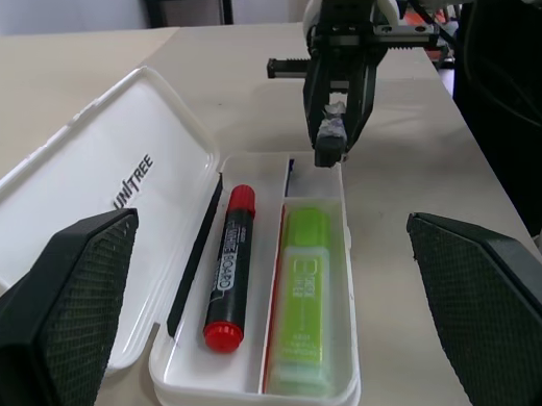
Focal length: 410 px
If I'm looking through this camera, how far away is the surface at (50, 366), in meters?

0.059 m

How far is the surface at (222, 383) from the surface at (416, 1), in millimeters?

303 mm

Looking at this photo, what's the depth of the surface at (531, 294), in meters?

0.064 m

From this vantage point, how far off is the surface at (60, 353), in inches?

2.4 in

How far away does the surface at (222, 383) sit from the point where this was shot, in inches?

6.6 in

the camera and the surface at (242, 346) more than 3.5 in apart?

Yes

